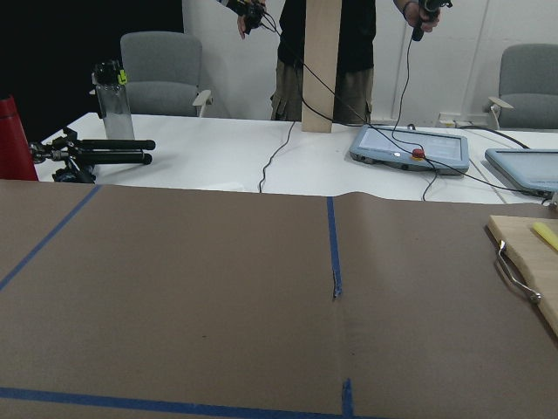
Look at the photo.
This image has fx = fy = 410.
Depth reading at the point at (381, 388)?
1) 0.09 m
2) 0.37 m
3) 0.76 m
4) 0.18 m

2

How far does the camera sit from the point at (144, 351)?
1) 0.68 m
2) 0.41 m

2

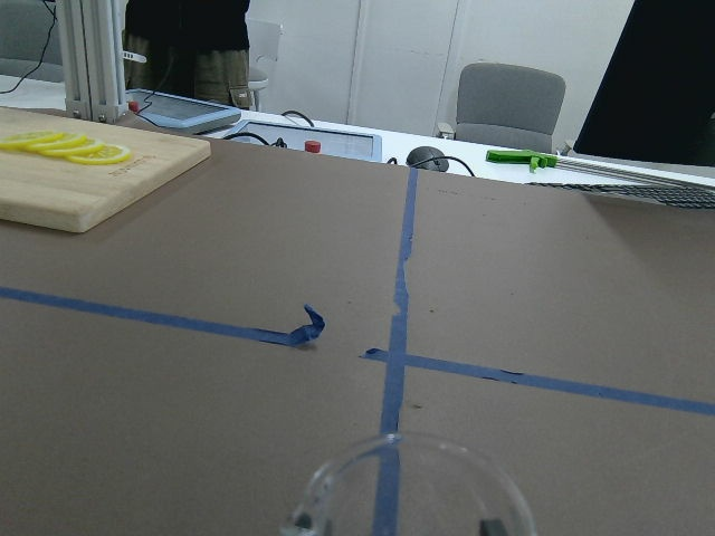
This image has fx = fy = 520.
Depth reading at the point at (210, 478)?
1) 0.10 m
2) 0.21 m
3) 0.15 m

2

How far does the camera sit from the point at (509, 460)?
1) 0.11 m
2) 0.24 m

2

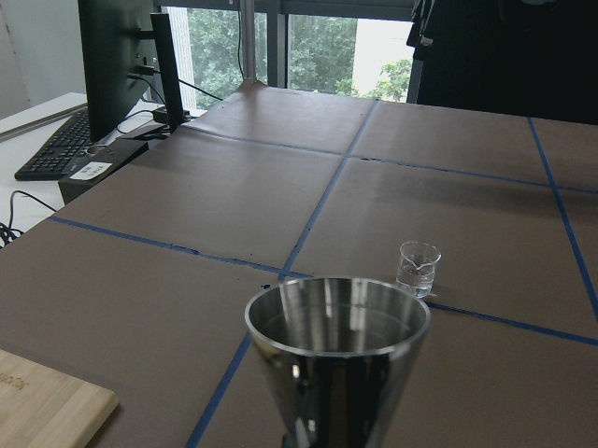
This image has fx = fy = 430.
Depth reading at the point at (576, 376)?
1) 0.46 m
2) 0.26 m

1

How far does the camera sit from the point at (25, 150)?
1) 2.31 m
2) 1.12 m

2

